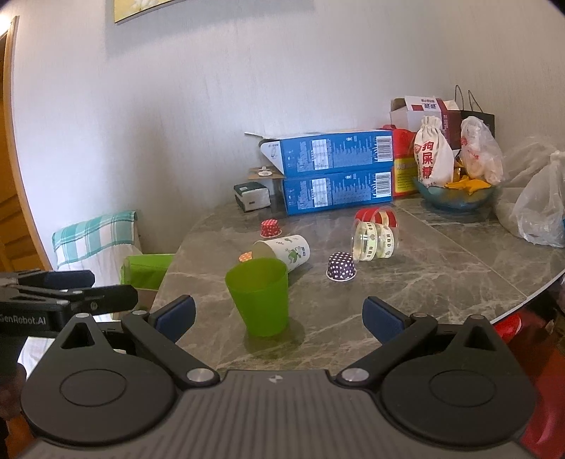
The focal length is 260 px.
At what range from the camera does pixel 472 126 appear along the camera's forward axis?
0.456 m

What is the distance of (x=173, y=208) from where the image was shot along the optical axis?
0.903 metres

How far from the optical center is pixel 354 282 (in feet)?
1.275

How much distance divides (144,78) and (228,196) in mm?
548

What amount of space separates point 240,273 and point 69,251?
0.953 metres

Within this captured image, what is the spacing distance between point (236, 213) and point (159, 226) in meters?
0.342

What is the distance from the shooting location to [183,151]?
835mm

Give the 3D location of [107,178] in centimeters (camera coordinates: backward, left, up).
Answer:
(-82.6, 66.4, 22.4)

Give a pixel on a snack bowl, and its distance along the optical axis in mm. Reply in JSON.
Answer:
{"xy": [455, 194], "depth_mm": 504}

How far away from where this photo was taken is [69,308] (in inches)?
4.10

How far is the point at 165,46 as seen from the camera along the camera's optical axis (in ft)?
2.217

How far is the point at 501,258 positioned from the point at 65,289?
62.3 cm

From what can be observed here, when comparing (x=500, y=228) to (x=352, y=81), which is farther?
(x=352, y=81)

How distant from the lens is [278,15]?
0.678 meters

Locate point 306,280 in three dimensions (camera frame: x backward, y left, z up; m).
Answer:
(-0.416, -0.038, -0.069)

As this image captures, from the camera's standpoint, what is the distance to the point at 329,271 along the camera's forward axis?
41.0 cm

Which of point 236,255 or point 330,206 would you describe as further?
point 330,206

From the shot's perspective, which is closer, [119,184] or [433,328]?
[433,328]
